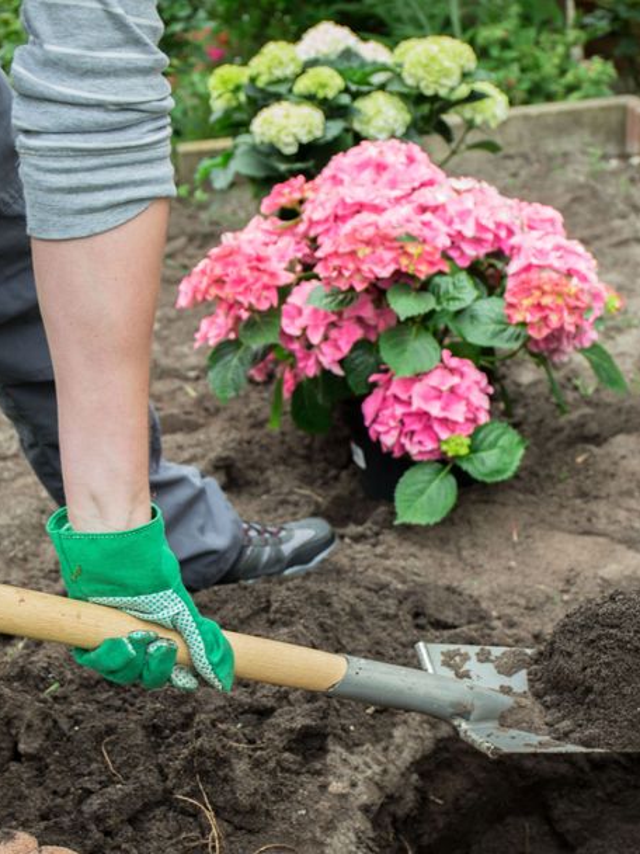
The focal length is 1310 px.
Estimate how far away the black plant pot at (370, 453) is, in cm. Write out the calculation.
Endpoints: (342, 407), (401, 477)
Real span ≈ 22.9 cm
Apparent span = √((401 - 342)² + (477 - 407)²) = 92 px
Distance from the camera = focal length × real span / apparent span = 1310 × 22.9 / 92 = 326.1 cm
